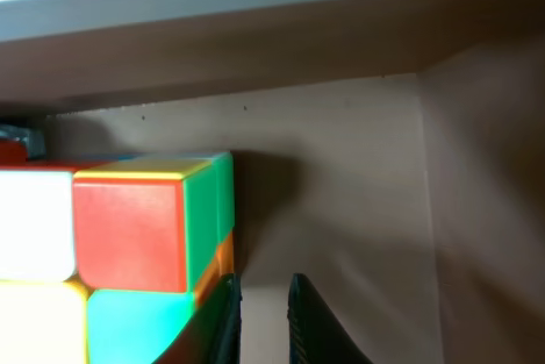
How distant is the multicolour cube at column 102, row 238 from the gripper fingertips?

4.2 cm

